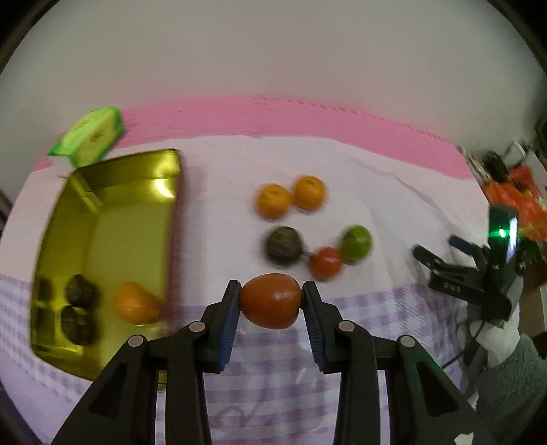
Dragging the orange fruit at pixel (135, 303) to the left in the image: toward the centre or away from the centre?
away from the centre
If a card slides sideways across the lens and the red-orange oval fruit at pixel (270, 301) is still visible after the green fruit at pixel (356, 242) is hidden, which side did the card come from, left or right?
right
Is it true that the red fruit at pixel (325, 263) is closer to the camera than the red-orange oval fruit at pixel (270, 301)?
no
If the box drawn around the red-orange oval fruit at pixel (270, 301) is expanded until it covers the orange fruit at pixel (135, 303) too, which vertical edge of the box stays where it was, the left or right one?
right
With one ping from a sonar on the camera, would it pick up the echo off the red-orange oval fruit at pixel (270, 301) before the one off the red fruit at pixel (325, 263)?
yes
